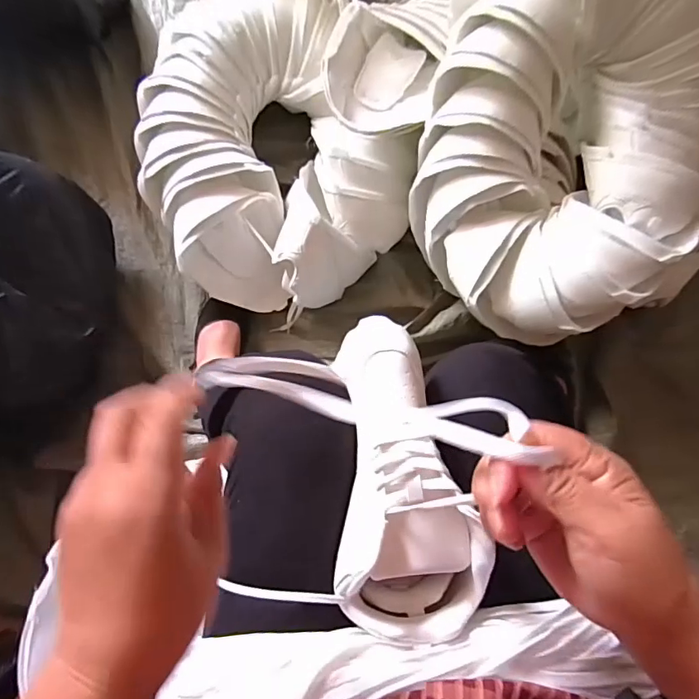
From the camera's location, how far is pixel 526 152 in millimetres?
744

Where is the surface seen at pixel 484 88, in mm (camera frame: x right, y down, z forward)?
(180, -351, 726)

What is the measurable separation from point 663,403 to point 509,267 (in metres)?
0.390

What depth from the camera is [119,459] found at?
22.4 cm

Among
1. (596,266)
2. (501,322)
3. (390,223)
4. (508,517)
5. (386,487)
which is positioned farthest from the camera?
(390,223)

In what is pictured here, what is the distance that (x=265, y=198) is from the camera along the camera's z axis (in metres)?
0.854

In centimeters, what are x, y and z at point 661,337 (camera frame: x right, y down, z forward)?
(51.5, -1.4, 85.6)

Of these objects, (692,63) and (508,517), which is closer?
(508,517)

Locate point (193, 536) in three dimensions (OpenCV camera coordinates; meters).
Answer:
(-0.076, 0.091, 0.226)

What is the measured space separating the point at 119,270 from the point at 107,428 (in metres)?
0.755

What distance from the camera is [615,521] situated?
0.750 ft

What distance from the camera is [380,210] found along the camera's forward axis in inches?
32.87

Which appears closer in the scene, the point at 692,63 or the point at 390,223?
the point at 692,63

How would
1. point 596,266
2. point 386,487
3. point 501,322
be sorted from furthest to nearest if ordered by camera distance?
1. point 501,322
2. point 596,266
3. point 386,487

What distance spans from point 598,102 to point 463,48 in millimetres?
211

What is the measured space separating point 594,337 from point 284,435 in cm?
65.5

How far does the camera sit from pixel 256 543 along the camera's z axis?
351mm

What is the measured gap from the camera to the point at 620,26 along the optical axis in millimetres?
689

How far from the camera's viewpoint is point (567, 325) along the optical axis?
0.698 metres

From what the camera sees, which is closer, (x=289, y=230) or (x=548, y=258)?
(x=548, y=258)

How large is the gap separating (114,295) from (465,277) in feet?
1.868

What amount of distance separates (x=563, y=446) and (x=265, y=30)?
0.852 m

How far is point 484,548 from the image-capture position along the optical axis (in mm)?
345
